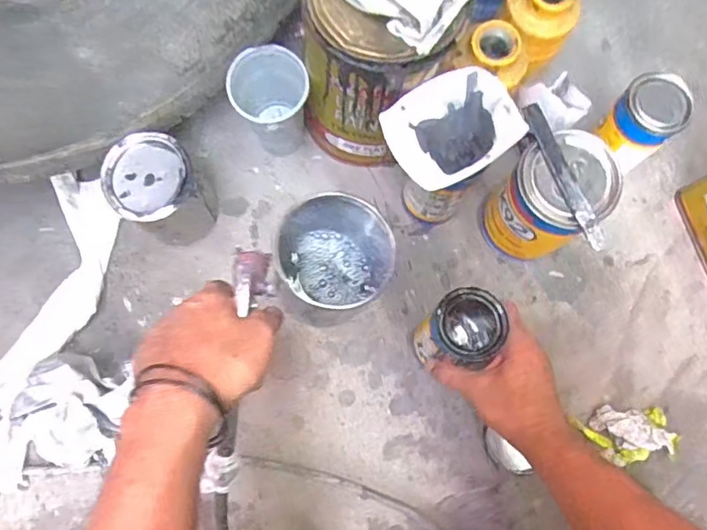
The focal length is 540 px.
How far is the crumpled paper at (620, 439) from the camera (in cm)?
62.2
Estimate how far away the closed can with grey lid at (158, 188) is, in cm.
63.1
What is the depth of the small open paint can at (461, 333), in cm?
56.7
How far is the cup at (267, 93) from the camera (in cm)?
62.9
